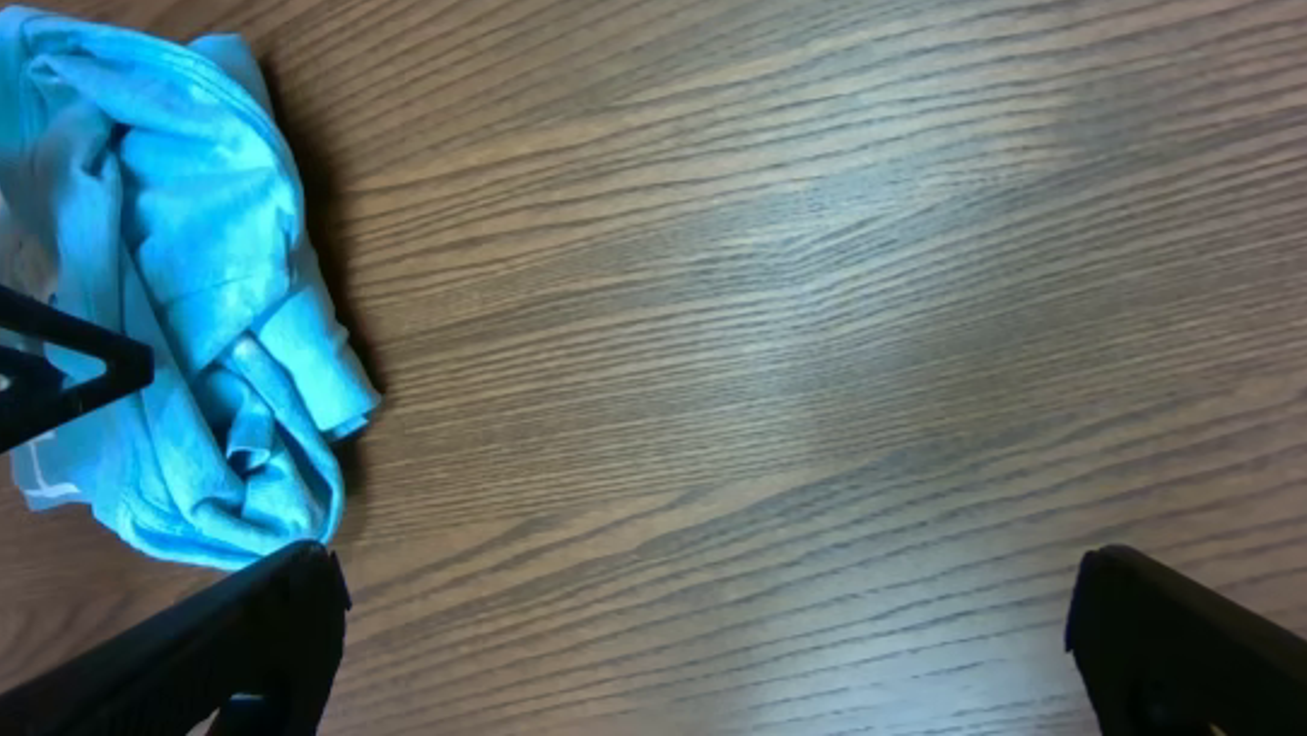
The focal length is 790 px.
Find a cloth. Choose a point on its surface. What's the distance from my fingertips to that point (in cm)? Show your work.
Where the fingertips would meet: at (705, 586), depth ≈ 9.5 cm
Cloth: at (148, 232), depth ≈ 31.0 cm
Ahead = object depth − fingertip depth = 31.0 − 9.5 = 21.5 cm
Right of the fingertips ≈ -22.3 cm
Down from the fingertips ≈ -6.1 cm
Total distance = √(ahead² + right² + down²) = √(21.5² + (-22.3)² + (-6.1)²) = 31.6 cm
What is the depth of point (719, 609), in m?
0.322
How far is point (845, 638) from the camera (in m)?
0.311
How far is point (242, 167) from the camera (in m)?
0.317
